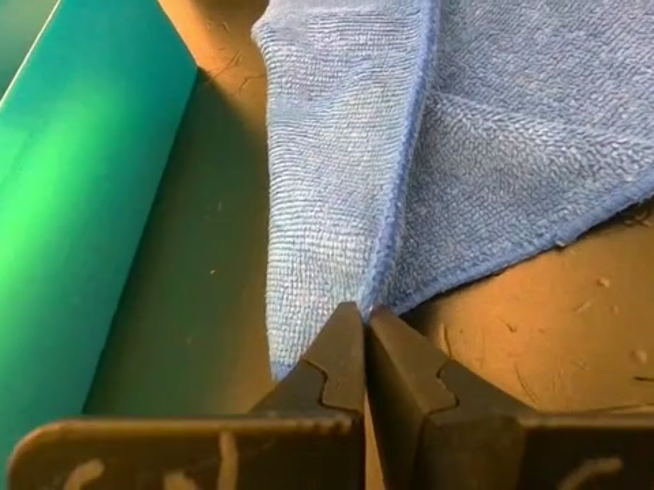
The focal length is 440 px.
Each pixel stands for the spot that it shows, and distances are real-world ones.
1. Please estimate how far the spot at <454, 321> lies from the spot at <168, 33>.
18.0 cm.
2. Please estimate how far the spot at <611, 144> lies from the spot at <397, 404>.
8.9 cm.
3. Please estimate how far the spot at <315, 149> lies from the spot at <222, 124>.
7.1 cm.
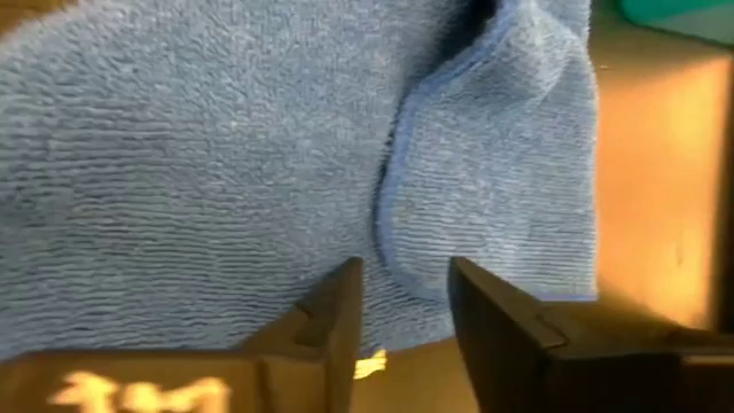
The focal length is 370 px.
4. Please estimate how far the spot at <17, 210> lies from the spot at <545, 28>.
14.3 cm.
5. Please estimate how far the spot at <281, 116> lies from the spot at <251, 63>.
1.4 cm.
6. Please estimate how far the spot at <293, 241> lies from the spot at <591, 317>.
15.7 cm.
